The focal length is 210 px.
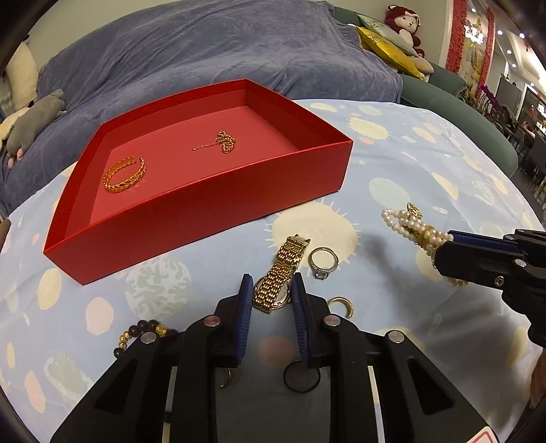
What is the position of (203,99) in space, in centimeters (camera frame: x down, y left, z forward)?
(-19.8, 10.7, 26.5)

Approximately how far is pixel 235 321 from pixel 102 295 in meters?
0.116

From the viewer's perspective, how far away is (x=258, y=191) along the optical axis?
0.451ft

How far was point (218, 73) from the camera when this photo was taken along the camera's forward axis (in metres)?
0.569

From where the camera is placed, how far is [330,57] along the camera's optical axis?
747mm

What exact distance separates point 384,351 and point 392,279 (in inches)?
3.11

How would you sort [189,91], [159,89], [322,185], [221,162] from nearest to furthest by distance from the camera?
[322,185]
[221,162]
[189,91]
[159,89]

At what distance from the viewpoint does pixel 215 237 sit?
5.82 inches

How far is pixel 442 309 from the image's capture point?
11.0 cm

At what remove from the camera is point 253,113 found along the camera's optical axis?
0.277 metres

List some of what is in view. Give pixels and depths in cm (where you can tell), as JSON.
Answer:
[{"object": "red tray", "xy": [212, 201], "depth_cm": 12.6}, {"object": "dark bead bracelet", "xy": [142, 324]}, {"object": "gold hoop earring", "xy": [341, 305]}, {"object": "gold bangle", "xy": [125, 174]}, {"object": "yellow cushion", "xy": [389, 51]}, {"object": "silver ring", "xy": [323, 262]}]

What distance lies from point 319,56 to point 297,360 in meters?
1.116

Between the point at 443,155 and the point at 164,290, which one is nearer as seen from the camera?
the point at 164,290

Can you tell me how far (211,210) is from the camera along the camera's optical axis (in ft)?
0.429

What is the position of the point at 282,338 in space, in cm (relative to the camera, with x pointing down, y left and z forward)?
(6.1, -0.4, 10.7)

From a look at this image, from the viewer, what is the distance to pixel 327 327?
73mm

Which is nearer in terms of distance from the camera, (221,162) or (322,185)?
(322,185)

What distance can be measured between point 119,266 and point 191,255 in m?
0.059
